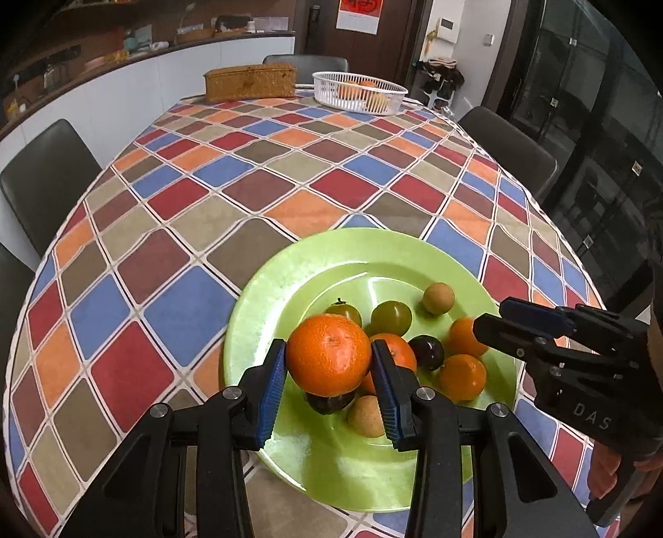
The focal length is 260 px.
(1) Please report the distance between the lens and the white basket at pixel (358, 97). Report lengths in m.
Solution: That's 0.498m.
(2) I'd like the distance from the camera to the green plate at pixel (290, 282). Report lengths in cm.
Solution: About 18.8cm from the camera.
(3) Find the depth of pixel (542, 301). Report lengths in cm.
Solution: The depth is 23.3cm.
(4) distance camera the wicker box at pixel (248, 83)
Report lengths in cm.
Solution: 50.6cm.
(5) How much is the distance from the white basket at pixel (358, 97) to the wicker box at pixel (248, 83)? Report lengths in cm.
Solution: Looks like 29.8cm.
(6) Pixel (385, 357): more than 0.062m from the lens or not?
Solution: Yes
